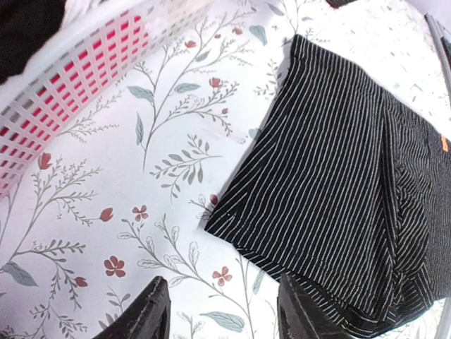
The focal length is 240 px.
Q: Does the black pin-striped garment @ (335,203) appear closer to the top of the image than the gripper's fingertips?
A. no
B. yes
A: B
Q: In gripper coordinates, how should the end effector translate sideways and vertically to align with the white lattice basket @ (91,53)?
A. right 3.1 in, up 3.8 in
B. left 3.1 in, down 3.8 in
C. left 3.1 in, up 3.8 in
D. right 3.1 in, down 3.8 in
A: C
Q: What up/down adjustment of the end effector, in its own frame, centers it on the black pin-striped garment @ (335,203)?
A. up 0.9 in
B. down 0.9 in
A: B
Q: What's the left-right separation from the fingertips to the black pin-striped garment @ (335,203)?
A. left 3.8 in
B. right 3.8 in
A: B
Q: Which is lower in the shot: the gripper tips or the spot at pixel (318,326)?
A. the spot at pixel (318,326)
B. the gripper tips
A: A
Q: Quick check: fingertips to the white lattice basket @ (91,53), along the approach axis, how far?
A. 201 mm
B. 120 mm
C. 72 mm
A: C
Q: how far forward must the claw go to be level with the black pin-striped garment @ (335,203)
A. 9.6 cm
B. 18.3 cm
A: A
